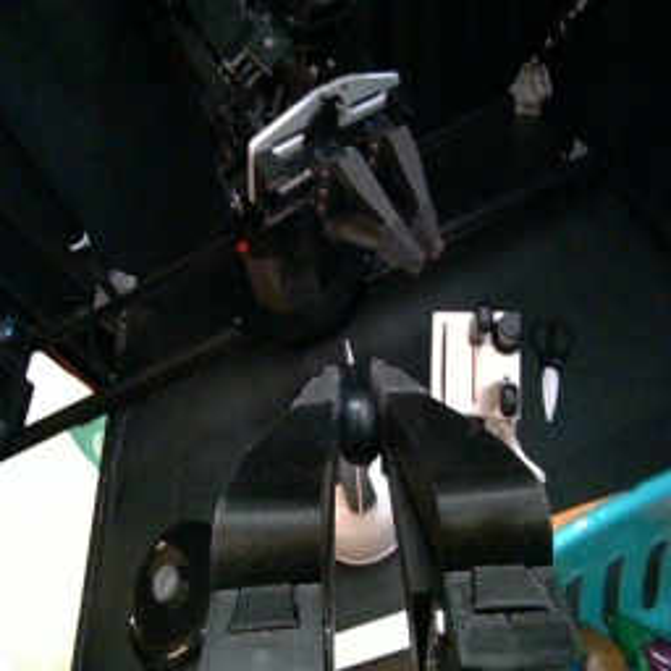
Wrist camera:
From the lens, the spot at pixel (460, 108) is about 73 centimetres away.
From the lens, the spot at pixel (103, 321) is about 71 centimetres away.
From the lens, the spot at pixel (45, 64) is about 54 centimetres away.
From the lens, the spot at pixel (213, 273) is about 71 centimetres away.
From the lens, the spot at pixel (577, 593) is about 30 centimetres away.
From the lens, the spot at pixel (292, 305) is about 56 centimetres away.
